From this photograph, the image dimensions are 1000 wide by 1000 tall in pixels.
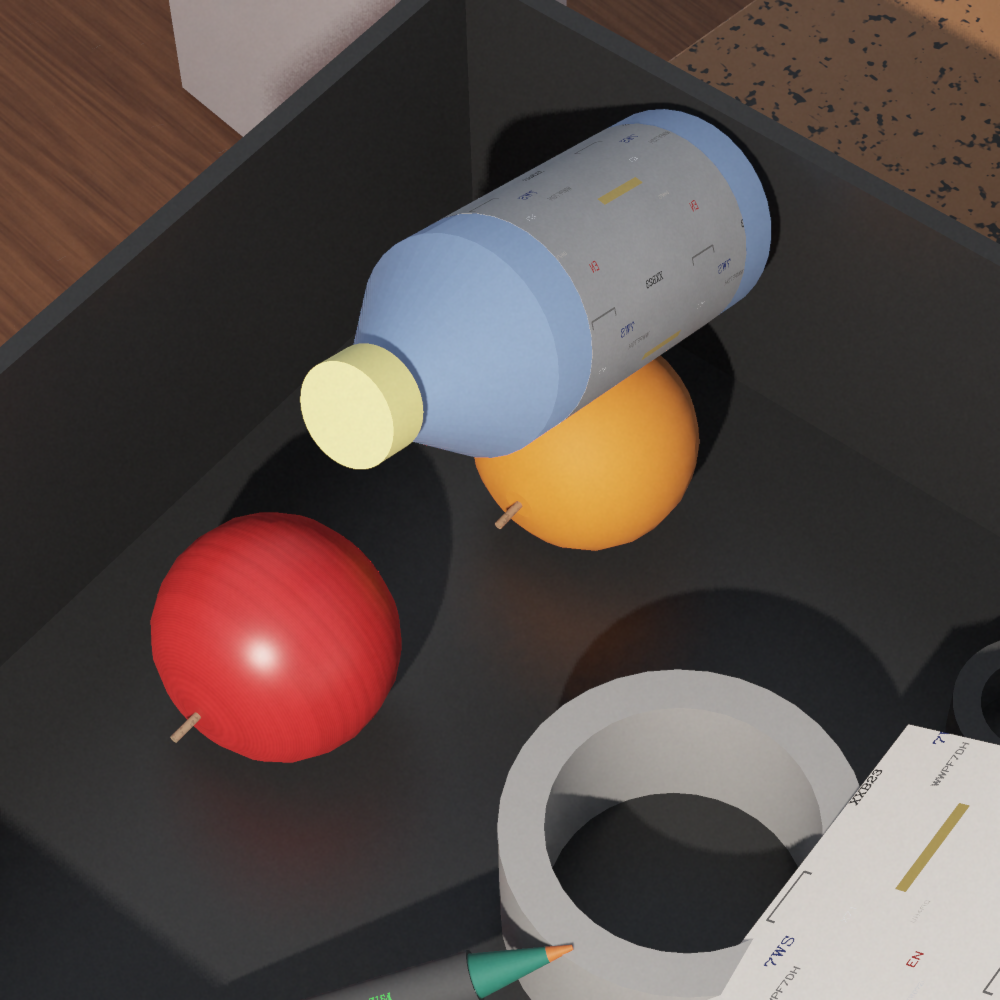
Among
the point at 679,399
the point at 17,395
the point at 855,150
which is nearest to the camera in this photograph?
the point at 17,395

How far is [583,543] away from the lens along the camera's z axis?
0.825 meters

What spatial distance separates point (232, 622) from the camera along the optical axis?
0.759m

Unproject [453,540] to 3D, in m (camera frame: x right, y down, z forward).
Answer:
(-0.015, 0.013, 0.858)

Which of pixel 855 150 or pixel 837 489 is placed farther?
pixel 855 150

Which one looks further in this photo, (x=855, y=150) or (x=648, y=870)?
(x=855, y=150)

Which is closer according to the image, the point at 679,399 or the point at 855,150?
the point at 679,399

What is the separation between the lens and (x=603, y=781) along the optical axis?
0.785 metres

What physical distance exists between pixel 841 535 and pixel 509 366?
0.601 feet

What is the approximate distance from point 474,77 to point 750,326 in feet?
0.393

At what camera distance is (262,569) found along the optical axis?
76.4cm

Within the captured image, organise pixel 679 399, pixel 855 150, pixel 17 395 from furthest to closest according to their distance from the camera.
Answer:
pixel 855 150 → pixel 679 399 → pixel 17 395

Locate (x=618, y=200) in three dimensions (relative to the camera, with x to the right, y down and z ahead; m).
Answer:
(0.033, -0.083, 0.755)

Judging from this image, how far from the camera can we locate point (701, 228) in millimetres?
774

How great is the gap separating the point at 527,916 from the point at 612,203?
197 millimetres

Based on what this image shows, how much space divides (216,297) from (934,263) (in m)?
0.215

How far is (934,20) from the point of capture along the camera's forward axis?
3.259 feet

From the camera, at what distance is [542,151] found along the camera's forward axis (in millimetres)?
879

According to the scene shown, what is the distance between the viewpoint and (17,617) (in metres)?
0.826

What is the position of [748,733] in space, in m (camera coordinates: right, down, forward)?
(0.070, 0.066, 0.765)

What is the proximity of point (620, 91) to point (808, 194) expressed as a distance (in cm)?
7.0

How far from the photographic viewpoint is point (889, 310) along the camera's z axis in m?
0.814

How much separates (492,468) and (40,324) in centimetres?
14.6
